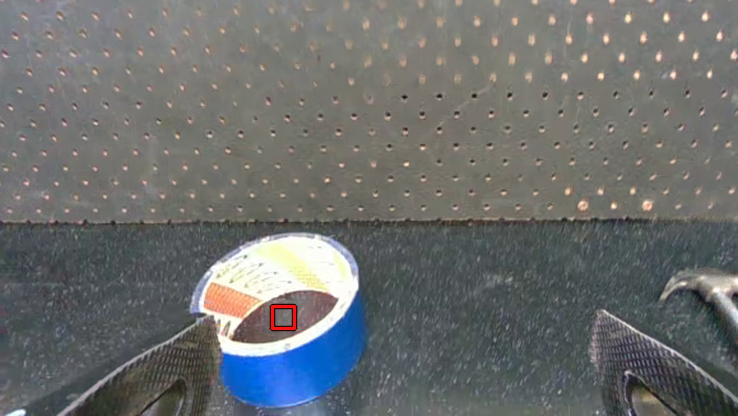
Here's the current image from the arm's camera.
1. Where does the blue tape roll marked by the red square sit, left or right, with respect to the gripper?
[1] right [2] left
2
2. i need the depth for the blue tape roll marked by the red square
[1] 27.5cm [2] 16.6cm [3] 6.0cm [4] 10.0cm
1
